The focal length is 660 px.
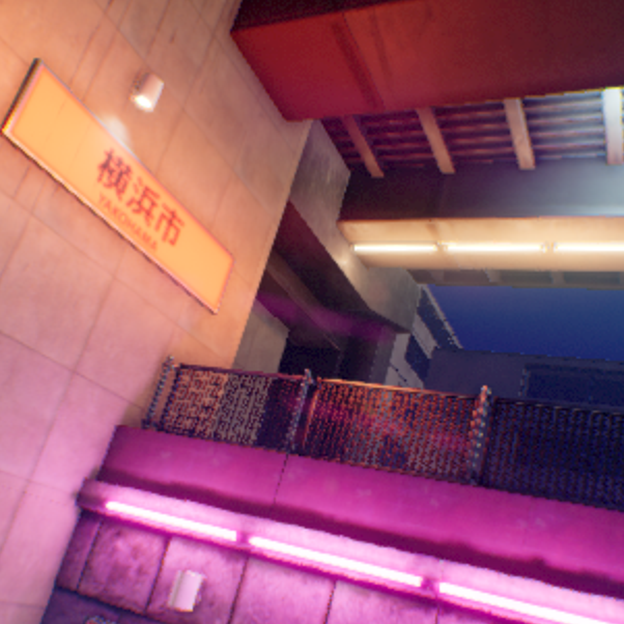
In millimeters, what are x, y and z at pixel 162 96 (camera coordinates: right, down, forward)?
(-2225, -3170, 10398)

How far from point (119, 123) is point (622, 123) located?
9.40 meters

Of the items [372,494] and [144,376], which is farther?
[144,376]

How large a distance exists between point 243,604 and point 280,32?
8.84 m

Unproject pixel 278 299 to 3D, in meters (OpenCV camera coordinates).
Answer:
(-0.85, -0.23, 17.51)

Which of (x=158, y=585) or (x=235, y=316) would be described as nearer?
(x=158, y=585)

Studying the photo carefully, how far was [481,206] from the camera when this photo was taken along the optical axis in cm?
1453

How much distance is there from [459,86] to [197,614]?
29.5 feet

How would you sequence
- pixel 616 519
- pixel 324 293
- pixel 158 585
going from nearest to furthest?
1. pixel 616 519
2. pixel 158 585
3. pixel 324 293

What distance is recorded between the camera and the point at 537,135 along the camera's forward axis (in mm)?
13849

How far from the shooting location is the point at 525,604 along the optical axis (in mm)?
5969

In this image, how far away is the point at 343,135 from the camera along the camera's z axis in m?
15.7

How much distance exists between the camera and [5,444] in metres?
8.14

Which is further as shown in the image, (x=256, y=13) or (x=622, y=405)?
(x=622, y=405)

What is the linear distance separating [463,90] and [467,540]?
7.60 m

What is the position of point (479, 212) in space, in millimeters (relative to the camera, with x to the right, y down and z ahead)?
(3644, -2069, 14484)

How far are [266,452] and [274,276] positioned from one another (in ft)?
27.9

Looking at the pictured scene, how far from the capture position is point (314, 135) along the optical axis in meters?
15.0

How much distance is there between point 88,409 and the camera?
924 cm

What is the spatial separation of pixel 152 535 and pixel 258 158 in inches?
281

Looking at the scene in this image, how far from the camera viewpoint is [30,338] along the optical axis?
8.44 m

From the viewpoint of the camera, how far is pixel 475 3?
387 inches

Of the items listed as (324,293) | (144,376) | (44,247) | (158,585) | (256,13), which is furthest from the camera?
(324,293)
